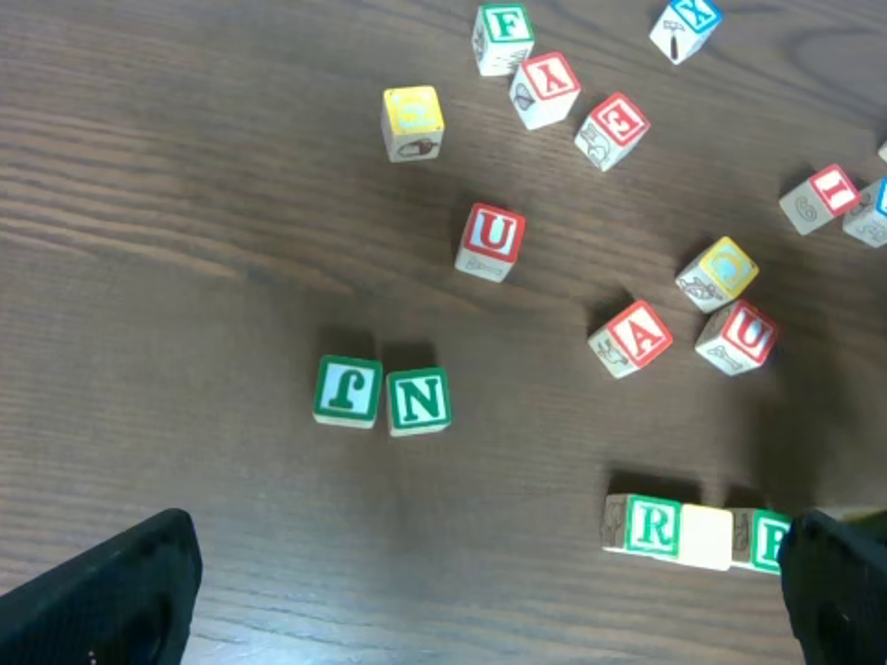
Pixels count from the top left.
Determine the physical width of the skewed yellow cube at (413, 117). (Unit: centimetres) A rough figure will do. That'd be about 3 centimetres.
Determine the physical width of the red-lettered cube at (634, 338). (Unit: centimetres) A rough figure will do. That'd be about 4 centimetres.
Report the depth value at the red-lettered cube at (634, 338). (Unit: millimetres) The camera is 332 millimetres from the red-lettered cube at (634, 338).
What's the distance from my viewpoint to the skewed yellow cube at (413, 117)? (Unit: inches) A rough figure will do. Roughly 13 inches from the viewpoint.
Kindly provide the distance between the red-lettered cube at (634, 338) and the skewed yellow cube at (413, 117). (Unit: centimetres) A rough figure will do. 18 centimetres or so.
